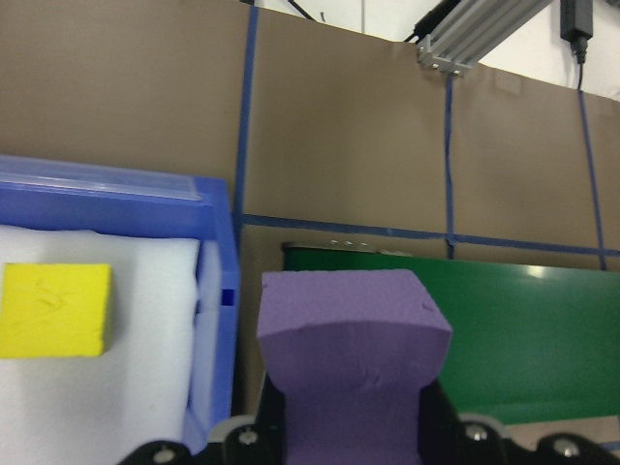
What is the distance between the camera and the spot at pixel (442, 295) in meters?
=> 0.42 meters.
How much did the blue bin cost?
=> I can't tell the blue bin's price from a photo.
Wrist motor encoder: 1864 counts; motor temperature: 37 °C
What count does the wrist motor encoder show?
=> The wrist motor encoder shows 1864 counts.
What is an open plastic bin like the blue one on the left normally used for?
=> Storing or carrying things
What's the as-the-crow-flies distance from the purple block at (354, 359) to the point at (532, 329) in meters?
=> 0.38 meters.
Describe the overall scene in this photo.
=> A black gripper holds a purple block above a work surface covered in brown material with blue lines across it. On the left is a blue bin with a white lining and a yellow block inside, and on the right is a flat green surface. A metal bar and some black cables are visible near the top.
